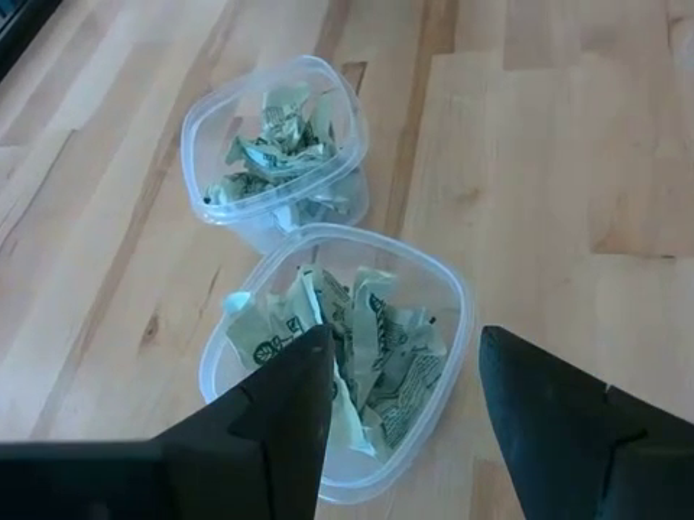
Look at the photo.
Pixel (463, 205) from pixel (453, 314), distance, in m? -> Roughly 0.059 meters.
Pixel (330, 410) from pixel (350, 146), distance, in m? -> Roughly 0.133 meters.
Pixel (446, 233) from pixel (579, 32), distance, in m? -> Roughly 0.156 meters.
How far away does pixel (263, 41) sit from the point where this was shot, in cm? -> Roughly 35.7 centimeters.
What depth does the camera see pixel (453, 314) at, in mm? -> Roughly 209 millimeters.
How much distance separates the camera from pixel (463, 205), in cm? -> Roughly 23.5 centimeters.
